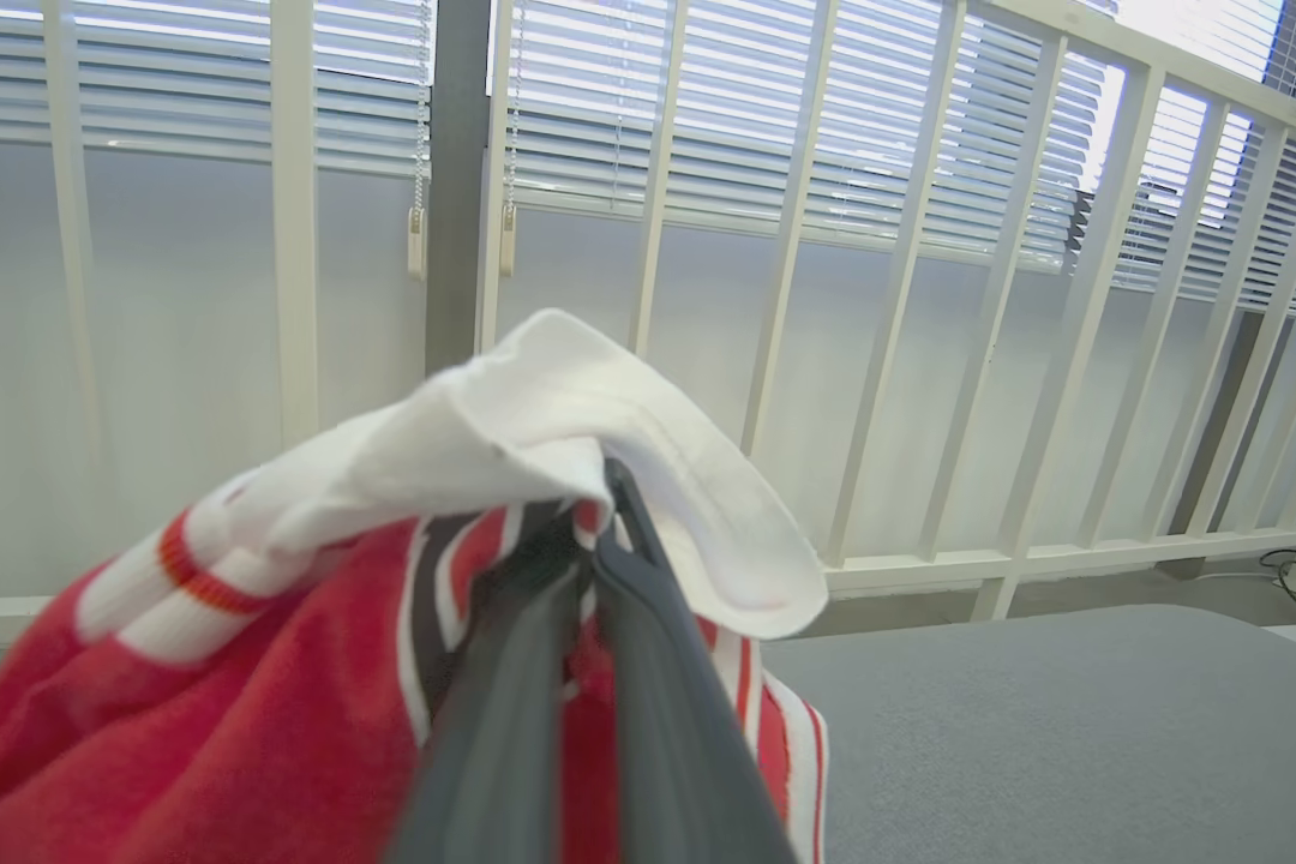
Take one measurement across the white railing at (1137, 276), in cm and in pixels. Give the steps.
Real size ~ 92.1 cm
Opposite edges: (1068, 570), (1190, 54)
Apparent size = sqrt((1190 - 1068)**2 + (570 - 54)**2) = 530 px
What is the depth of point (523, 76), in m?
0.675
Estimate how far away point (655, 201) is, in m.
0.712
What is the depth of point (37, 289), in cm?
75.6
